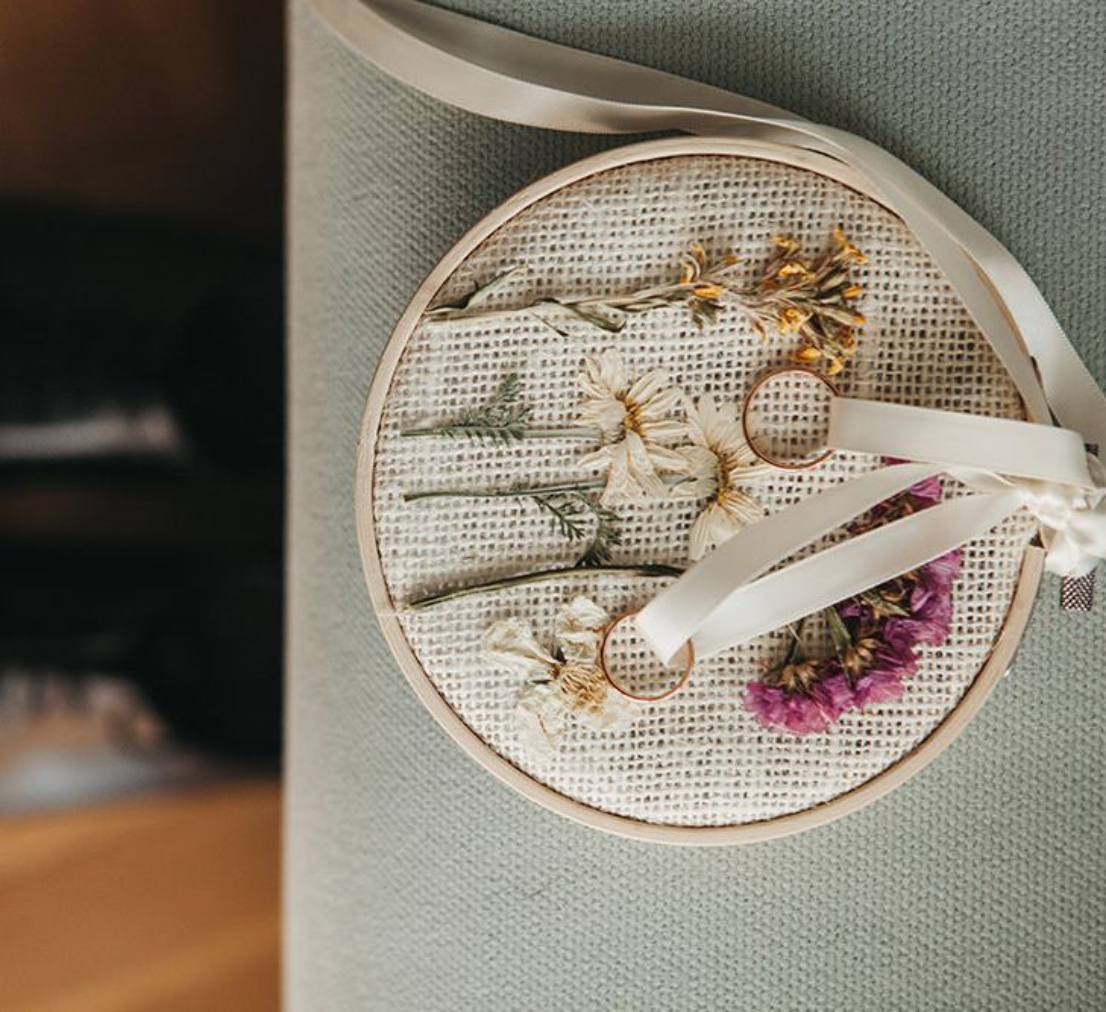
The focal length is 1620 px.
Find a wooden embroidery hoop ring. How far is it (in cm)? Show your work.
Pixel: (449, 713)
Edge pixels: (480, 222), (801, 829)
Size in the image = √((801 - 480)² + (829 - 222)²) = 687 px
Real size ≈ 14.1 cm
Depth = focal length · real size / size in the image = 1620 · 14.1 / 687 = 33.2 cm
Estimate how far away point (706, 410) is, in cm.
32.6
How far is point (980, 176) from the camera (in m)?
0.347
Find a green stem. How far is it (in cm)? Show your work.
Pixel: (537, 577)
Edge pixels: (407, 607), (677, 568)
Size in the image = √((677 - 407)² + (607 - 568)²) = 273 px
Real size ≈ 5.6 cm
Depth = focal length · real size / size in the image = 1620 · 5.6 / 273 = 33.2 cm
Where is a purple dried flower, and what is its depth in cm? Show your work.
Pixel: (867, 638)
Edge pixels: (791, 732), (939, 483)
Size in the image = √((939 - 791)² + (732 - 483)²) = 290 px
Real size ≈ 5.8 cm
Depth = focal length · real size / size in the image = 1620 · 5.8 / 290 = 32.4 cm
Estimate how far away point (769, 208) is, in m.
0.326
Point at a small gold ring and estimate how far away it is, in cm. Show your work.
Pixel: (750, 405)
Edge pixels: (783, 366), (783, 469)
Size in the image = 469 - 366 = 103 px
Real size ≈ 2.1 cm
Depth = focal length · real size / size in the image = 1620 · 2.1 / 103 = 33.0 cm
